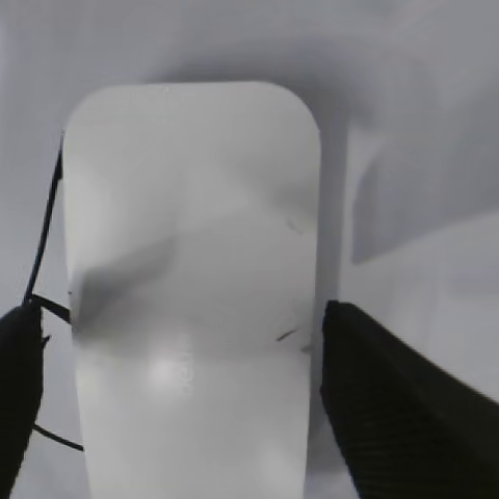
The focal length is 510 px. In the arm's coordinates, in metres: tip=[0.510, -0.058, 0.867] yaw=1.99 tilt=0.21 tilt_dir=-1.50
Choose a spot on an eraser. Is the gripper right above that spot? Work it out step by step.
Eraser: at (187, 282)
Going straight down, the gripper lands at: (181, 331)
Error right in the picture ≈ 0.001 m
Error up in the picture ≈ 0.013 m
Picture right, in the arm's axes = (cos(yaw), sin(yaw)) = (cos(1.99), sin(1.99)) = (-0.407, 0.913)
Picture up, in the arm's axes = (-sin(yaw), cos(yaw)) = (-0.913, -0.407)
Move = error right × picture right + error up × picture up = 0.001 × (-0.407, 0.913) + 0.013 × (-0.913, -0.407) = (-0.012, -0.004) m
Goal = tip + move = (0.510, -0.058) + (-0.012, -0.004) = (0.498, -0.062) m
Length of the move = √((-0.012)² + (-0.004)²) = 0.013 m
Lined up (within 0.02 m)? 0.013 < 0.02, so yes
